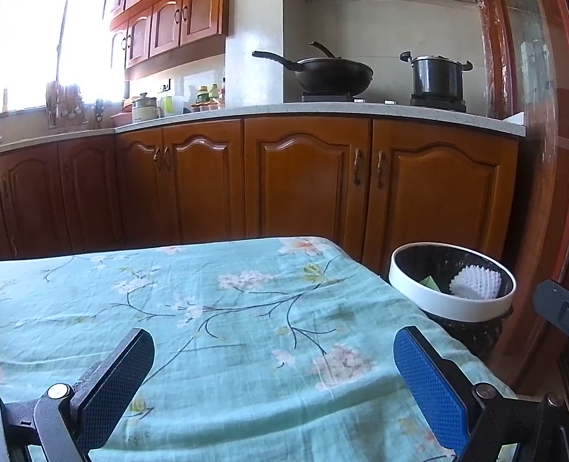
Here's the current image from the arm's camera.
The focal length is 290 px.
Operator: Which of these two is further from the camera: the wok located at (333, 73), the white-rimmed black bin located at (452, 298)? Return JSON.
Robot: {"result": "wok"}
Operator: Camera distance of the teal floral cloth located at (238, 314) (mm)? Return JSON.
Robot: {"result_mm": 315}
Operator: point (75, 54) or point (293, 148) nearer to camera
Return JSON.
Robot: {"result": "point (293, 148)"}
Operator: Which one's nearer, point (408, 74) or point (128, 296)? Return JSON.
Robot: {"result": "point (128, 296)"}
